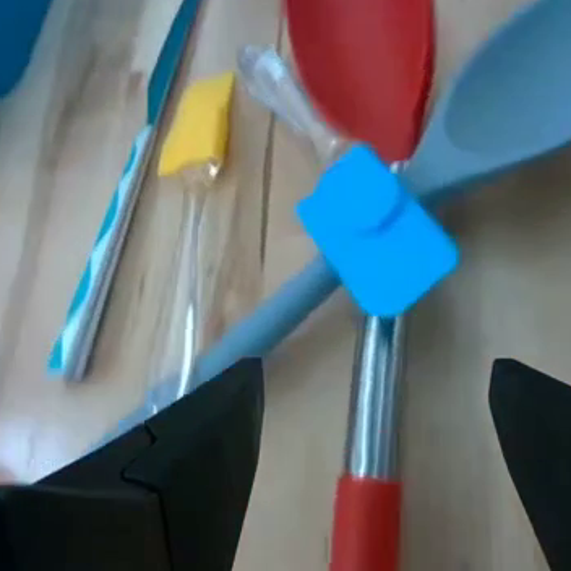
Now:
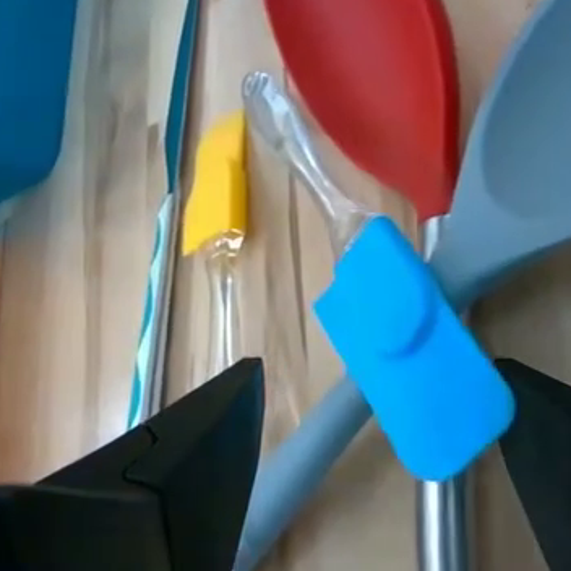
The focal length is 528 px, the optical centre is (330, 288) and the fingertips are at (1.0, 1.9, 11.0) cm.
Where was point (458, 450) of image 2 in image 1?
[407, 291]
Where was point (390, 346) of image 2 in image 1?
[362, 229]
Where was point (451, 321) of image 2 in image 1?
[417, 210]
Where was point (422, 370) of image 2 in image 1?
[388, 245]
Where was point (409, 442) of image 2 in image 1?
[369, 289]
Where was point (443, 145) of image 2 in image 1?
[417, 107]
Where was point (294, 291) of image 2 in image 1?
[259, 217]
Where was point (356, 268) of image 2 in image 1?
[338, 178]
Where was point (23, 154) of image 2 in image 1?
out of view
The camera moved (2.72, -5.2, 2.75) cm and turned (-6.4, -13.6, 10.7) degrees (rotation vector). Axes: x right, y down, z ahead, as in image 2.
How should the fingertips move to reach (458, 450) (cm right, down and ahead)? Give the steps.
In image 1: (407, 291)
Lens distortion: small
Corrected for the turn = (407, 291) rotated by (6.4, 13.6, -10.7) degrees = (536, 202)
Parallax in y = 202 - 450 = -248 px
Pixels from centre = 202 - 288 = -86 px
Depth = (focal length × move down - pixels from centre × move ahead) / parallax = (528 × (-5.2) - (-86) × 2.75) / (-248) = (-2745.6 - (-236.5)) / (-248) = -2509.1 / (-248) = 10.1 cm
Right of the camera = (x - centre x) × depth / focal length = (458 - 330) × 10.1 / 528 = 2.4 cm
Down from the camera = (y - centre y) × depth / focal length = (450 - 288) × 10.1 / 528 = 3.1 cm
From the fingertips = (right, down, depth) - fingertips = (2.4, 3.1, 10.1) - (1.0, 1.9, 11.0) = (1.4, 1.2, -0.9) cm
Would closing now pinch that exact spot? yes
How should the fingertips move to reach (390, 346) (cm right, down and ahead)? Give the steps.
In image 1: (362, 229)
Lens distortion: small
Corrected for the turn = (362, 229) rotated by (6.4, 13.6, -10.7) degrees = (475, 147)
Parallax in y = 147 - 346 = -199 px
Pixels from centre = 147 - 288 = -141 px
Depth = (focal length × move down - pixels from centre × move ahead) / parallax = (528 × (-5.2) - (-141) × 2.75) / (-199) = (-2745.6 - (-387.75)) / (-199) = -2357.85 / (-199) = 11.8 cm
Right of the camera = (x - centre x) × depth / focal length = (390 - 330) × 11.8 / 528 = 1.3 cm
Down from the camera = (y - centre y) × depth / focal length = (346 - 288) × 11.8 / 528 = 1.3 cm
From the fingertips = (right, down, depth) - fingertips = (1.3, 1.3, 11.8) - (1.0, 1.9, 11.0) = (0.3, -0.6, 0.8) cm
Would closing now pinch that exact spot? maybe
